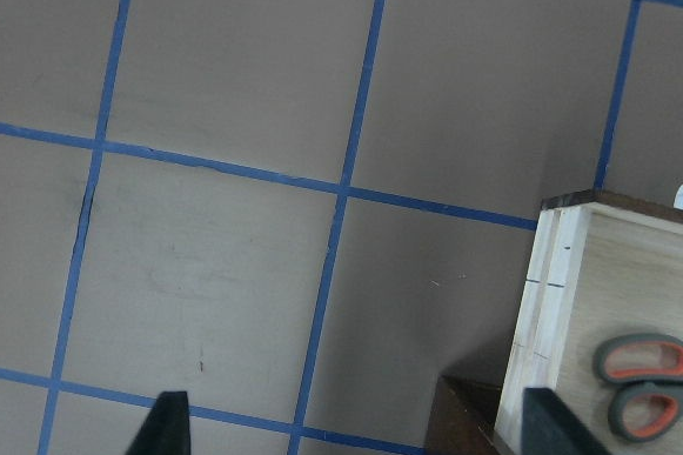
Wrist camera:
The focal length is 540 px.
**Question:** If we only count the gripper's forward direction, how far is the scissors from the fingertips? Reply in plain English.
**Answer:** The scissors lies ahead of the gripper tips, along the gripper axis, by 23.8 cm.

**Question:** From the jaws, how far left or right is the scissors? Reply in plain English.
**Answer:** Lining my fingers up with the scissors takes a sideways move of 23.5 cm right.

